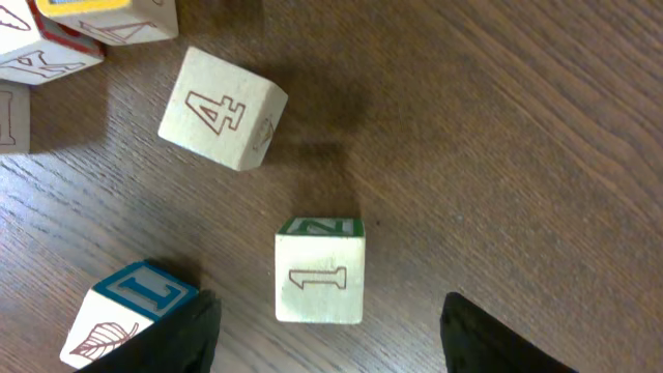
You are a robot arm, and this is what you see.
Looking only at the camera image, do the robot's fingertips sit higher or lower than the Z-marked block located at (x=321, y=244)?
lower
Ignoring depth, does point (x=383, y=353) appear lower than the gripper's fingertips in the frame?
yes
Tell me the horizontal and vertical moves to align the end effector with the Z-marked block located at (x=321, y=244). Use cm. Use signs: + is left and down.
+0.2, -0.9
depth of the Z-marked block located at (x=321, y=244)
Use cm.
10.9
